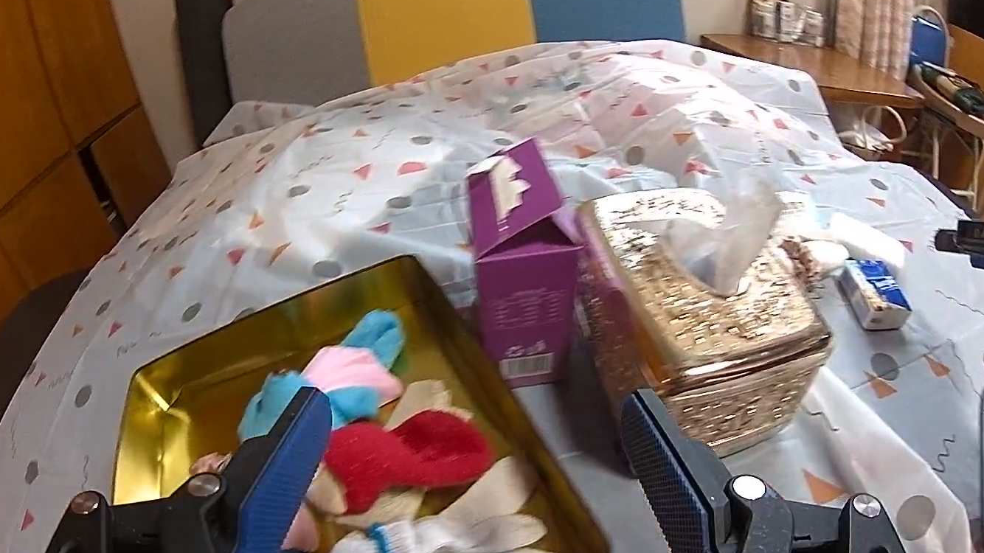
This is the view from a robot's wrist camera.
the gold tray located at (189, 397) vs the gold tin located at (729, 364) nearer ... the gold tin
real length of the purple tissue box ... 165 mm
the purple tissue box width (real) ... 58 mm
